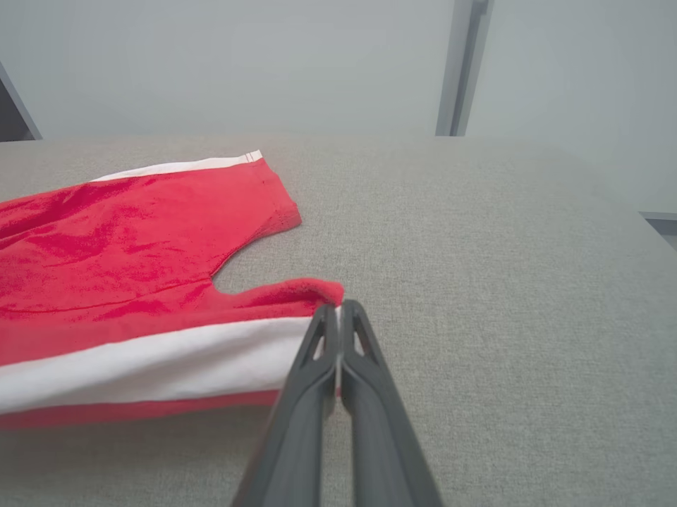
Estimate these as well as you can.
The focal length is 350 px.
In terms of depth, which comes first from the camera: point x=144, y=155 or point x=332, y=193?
Pretty sure it's point x=332, y=193.
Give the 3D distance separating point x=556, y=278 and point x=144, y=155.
Somewhere around 0.461 meters.
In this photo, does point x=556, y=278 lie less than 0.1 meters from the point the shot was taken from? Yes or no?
No.
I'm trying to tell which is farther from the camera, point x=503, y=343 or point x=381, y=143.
The farther one is point x=381, y=143.
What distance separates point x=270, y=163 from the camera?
Approximately 0.407 meters.
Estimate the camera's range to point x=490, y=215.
About 0.323 meters.
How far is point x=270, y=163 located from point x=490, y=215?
I get 0.242 meters.
